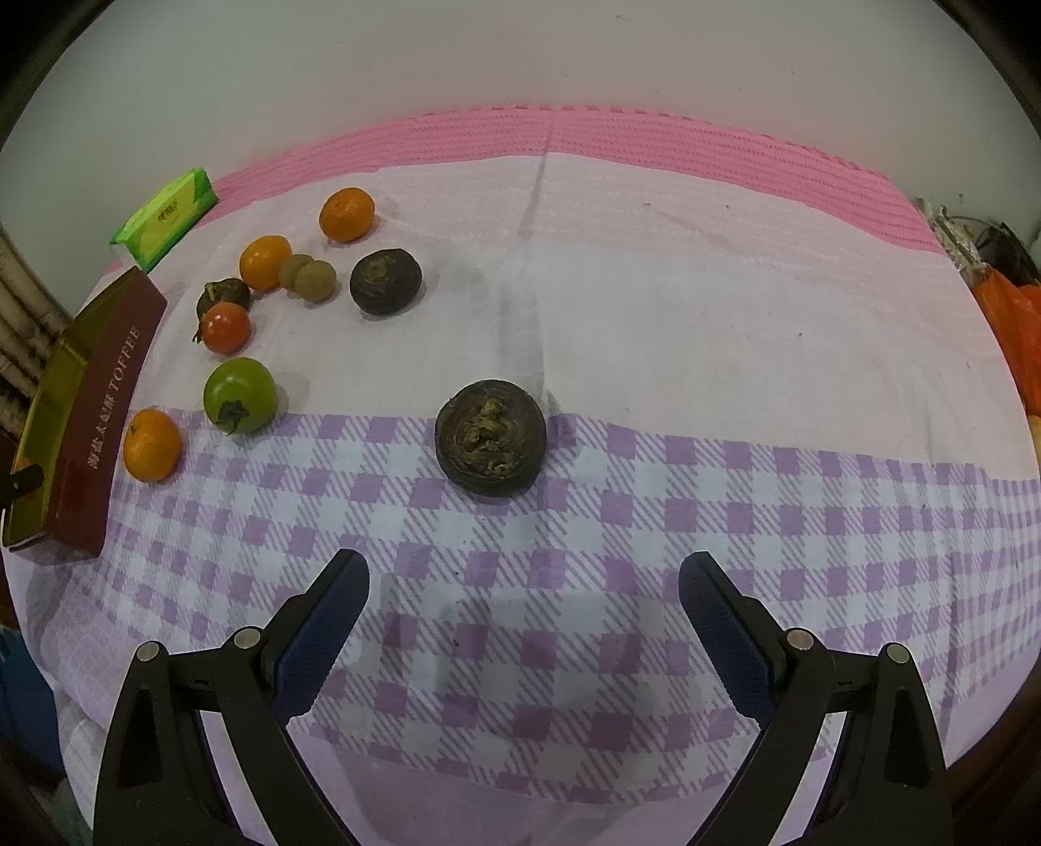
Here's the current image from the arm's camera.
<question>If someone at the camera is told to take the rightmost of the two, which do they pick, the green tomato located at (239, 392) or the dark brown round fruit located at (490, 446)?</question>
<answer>The dark brown round fruit</answer>
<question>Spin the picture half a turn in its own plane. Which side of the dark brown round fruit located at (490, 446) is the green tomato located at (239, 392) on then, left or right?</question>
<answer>Right</answer>
